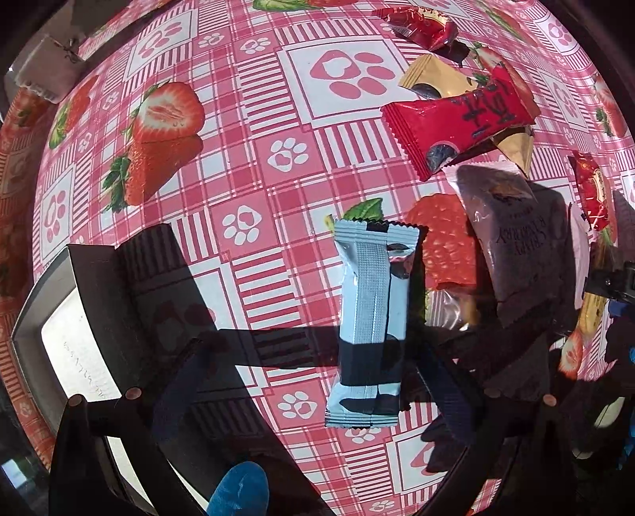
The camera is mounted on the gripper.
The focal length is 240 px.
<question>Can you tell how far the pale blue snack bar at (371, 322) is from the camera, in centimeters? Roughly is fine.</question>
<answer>Approx. 10 cm.</answer>
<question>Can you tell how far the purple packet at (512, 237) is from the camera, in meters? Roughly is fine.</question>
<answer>Approx. 0.09 m.</answer>
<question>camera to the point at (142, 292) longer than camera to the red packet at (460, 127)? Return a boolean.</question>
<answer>True</answer>
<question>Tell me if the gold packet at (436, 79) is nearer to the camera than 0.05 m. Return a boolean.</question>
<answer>False</answer>
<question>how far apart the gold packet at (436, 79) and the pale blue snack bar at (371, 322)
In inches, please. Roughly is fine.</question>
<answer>Approx. 6 in.</answer>
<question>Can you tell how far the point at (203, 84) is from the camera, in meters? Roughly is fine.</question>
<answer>Approx. 0.11 m.</answer>
